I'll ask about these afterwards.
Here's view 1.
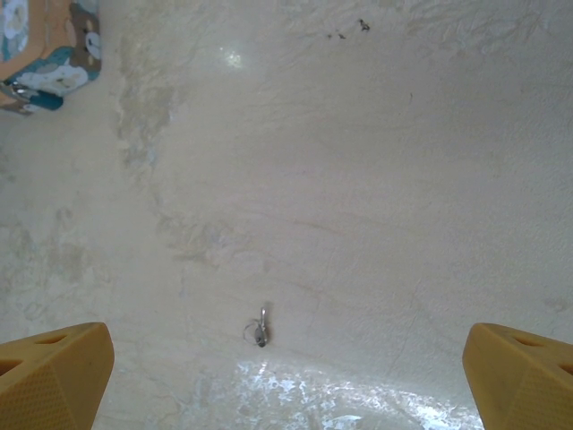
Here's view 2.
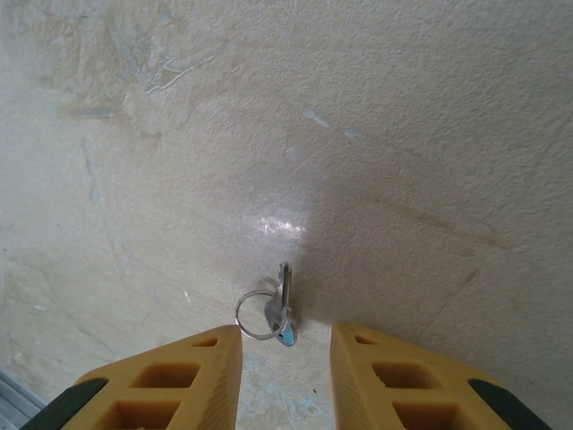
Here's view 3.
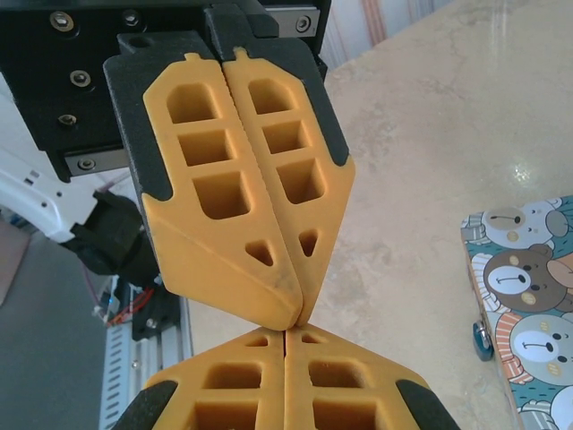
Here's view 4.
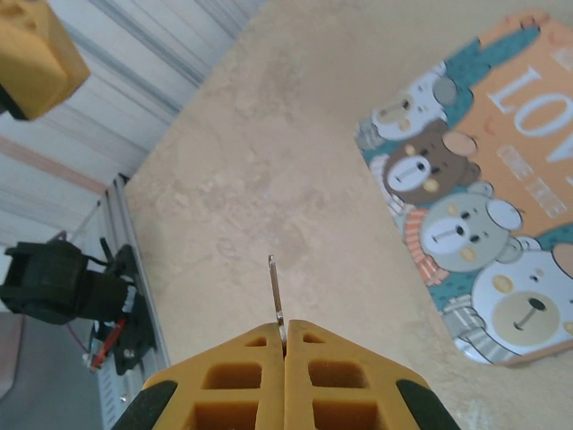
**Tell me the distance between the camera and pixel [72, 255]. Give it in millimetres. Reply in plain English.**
The depth is 424 mm.

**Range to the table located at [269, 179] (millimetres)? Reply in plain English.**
The table located at [269, 179] sits about 413 mm away.

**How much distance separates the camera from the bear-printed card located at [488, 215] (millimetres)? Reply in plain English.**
It's 179 mm away.

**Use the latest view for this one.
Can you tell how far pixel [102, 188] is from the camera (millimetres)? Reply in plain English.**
Somewhere near 726 mm.

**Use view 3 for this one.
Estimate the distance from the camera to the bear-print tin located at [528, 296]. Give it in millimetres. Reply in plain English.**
Maybe 243 mm.

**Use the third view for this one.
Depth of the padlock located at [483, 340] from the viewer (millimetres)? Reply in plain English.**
It's about 268 mm away.

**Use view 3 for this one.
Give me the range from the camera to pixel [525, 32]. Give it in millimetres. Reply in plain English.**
I'd estimate 506 mm.

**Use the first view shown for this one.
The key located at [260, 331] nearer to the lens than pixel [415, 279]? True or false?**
False

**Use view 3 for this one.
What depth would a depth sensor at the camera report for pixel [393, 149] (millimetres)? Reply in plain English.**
It's about 477 mm away.

